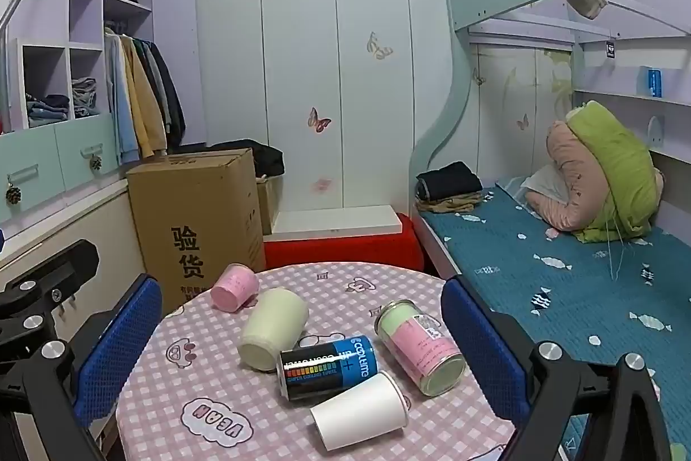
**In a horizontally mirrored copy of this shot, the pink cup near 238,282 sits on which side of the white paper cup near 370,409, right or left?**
right

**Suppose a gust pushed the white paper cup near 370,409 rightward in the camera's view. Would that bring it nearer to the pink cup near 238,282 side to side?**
no

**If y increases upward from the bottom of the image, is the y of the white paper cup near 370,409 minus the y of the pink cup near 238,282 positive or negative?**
negative

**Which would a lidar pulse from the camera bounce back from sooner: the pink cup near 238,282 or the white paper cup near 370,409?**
the white paper cup

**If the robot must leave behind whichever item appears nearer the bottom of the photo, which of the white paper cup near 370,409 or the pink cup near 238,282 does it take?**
the pink cup

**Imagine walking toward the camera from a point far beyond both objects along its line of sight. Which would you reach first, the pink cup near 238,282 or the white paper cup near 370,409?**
the pink cup

